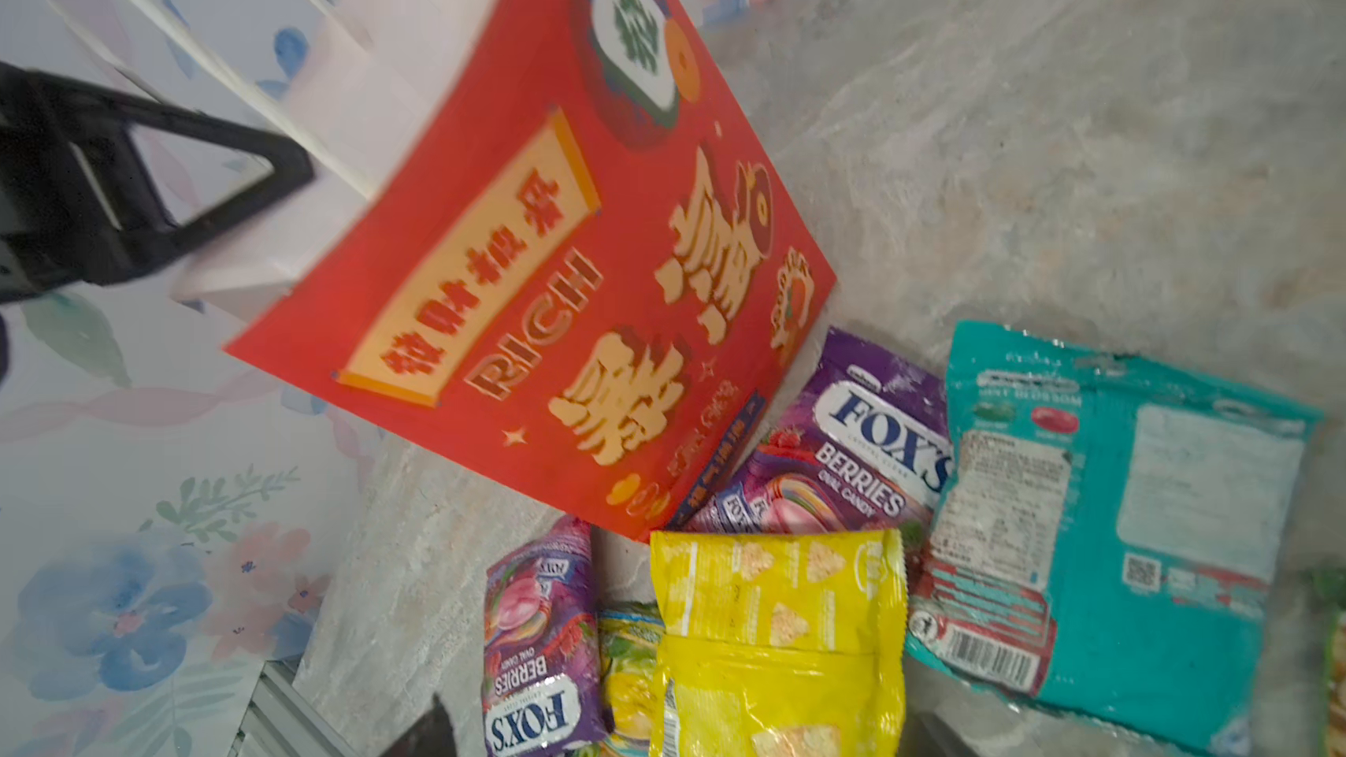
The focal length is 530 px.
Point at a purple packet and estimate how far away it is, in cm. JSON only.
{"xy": [543, 708], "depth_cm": 34.2}
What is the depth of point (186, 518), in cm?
54.6
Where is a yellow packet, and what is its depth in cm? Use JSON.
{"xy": [784, 613], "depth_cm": 25.7}
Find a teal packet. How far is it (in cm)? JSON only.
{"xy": [1110, 521], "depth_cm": 22.1}
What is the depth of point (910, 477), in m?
0.278
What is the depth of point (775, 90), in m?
0.452
